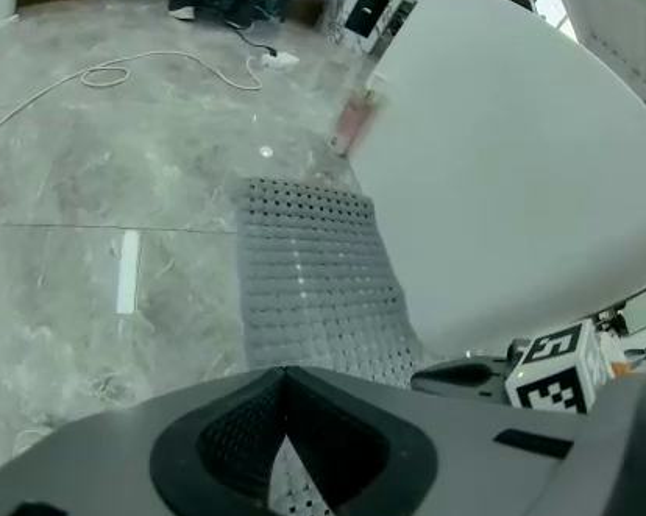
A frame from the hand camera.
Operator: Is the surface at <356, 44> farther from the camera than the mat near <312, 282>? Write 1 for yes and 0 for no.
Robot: 1
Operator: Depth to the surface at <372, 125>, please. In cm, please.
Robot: approximately 63 cm
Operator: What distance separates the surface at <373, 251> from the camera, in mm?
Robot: approximately 579 mm
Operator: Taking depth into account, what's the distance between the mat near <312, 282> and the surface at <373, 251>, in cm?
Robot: approximately 20 cm
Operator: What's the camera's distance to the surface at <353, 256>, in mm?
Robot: approximately 536 mm
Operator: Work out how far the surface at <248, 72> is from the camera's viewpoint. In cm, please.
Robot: approximately 75 cm
